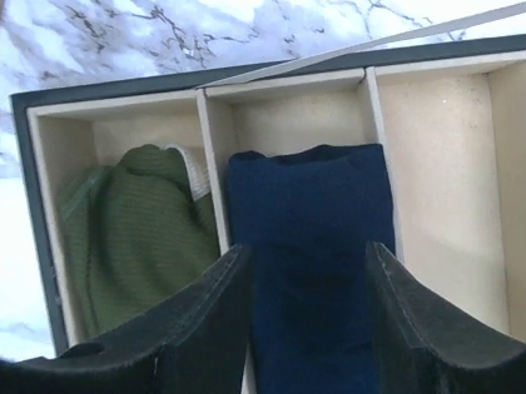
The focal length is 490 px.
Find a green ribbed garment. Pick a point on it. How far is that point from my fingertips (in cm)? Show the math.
Where the fingertips would meet: at (307, 255), depth: about 14.9 cm
Green ribbed garment: at (139, 240), depth: about 17.5 cm
Ahead = object depth - fingertip depth = 17.5 - 14.9 = 2.6 cm
Right of the fingertips: about -6.1 cm
Down from the fingertips: about -0.2 cm
Straight-line distance = sqrt(ahead^2 + right^2 + down^2) = sqrt(2.6^2 + (-6.1)^2 + (-0.2)^2) = 6.6 cm
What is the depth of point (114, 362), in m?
0.065
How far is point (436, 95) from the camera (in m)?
0.213
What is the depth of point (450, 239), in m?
0.219
